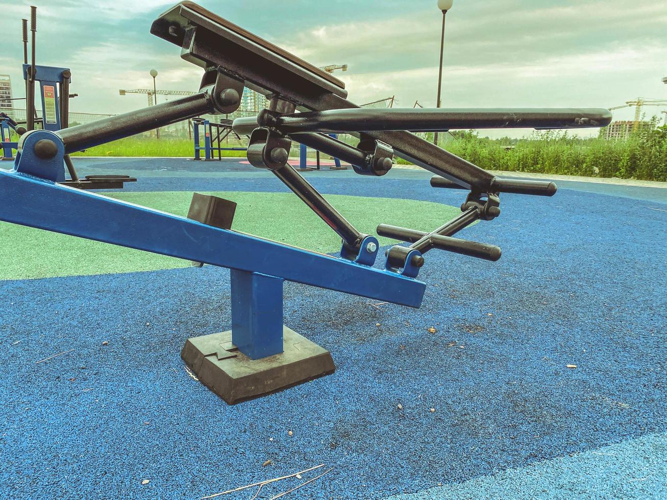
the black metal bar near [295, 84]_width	0.2 feet.
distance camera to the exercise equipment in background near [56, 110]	14.5 feet.
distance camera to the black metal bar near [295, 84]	4.1 feet.
